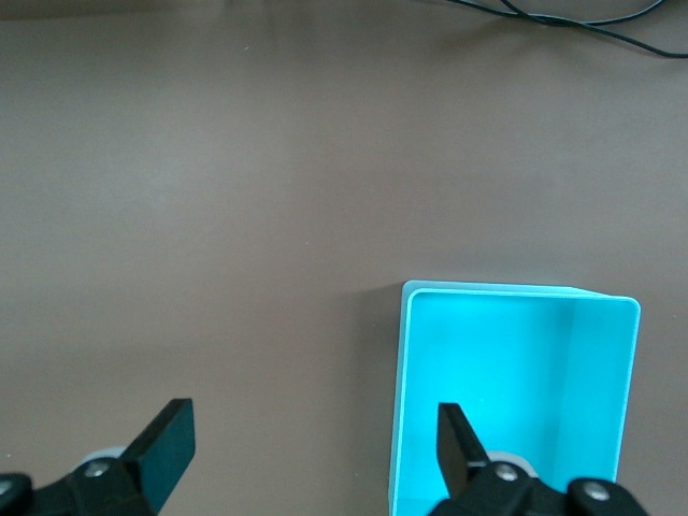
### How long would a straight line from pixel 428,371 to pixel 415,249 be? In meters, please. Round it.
0.16 m

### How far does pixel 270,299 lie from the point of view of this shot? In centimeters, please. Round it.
52 cm

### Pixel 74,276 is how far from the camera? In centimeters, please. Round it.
52 cm

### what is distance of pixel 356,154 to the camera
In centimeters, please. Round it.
50 cm

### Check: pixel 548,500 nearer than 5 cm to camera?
No

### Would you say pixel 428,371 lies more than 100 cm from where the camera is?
No

